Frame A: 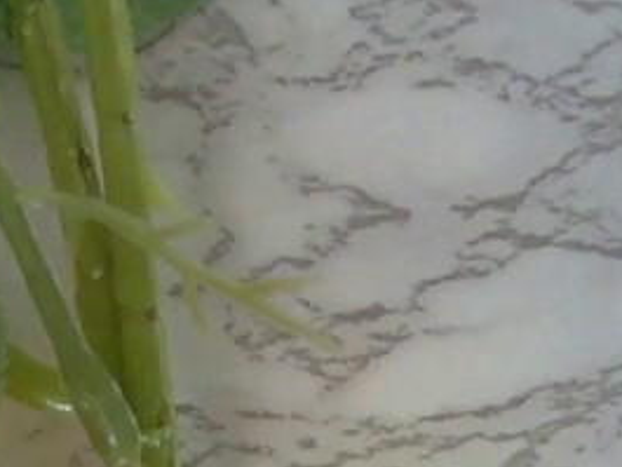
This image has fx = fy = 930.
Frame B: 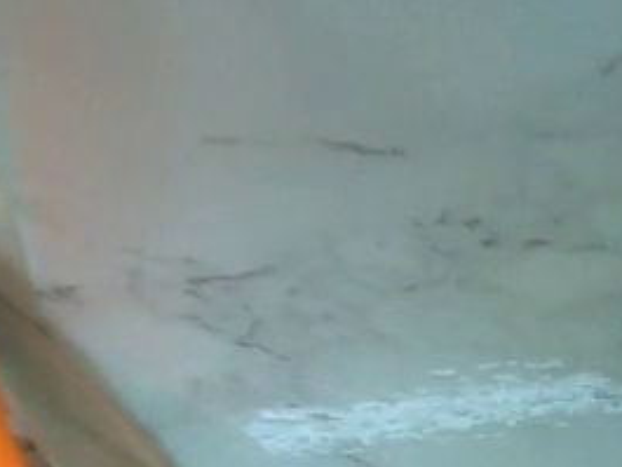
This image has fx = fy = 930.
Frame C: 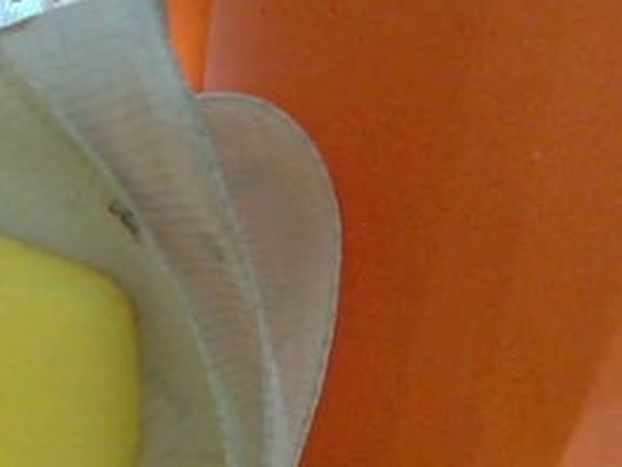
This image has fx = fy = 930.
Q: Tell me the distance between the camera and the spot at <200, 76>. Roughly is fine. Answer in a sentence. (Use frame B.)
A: The camera sees the spot at <200, 76> at a depth of 114 mm.
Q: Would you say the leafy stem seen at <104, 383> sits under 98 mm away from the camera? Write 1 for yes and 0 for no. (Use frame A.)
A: 1
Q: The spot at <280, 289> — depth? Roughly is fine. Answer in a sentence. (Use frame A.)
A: From where the picture was taken, the spot at <280, 289> is about 90 mm away.
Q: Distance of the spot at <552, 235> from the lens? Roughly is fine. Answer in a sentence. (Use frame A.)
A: The camera is separated from the spot at <552, 235> by 93 mm.
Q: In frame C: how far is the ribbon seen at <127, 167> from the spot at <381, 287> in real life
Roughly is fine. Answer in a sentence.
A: From the spot at <381, 287> to the ribbon seen at <127, 167> it is 26 mm.
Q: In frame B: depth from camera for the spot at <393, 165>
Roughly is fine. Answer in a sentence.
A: Seen from the camera, the spot at <393, 165> lies at a depth of 111 mm.
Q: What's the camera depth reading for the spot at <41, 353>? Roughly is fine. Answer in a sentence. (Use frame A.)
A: The spot at <41, 353> has a depth from the camera of 86 mm.
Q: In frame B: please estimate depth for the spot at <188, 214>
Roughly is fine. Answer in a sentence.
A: The spot at <188, 214> has a depth from the camera of 122 mm.
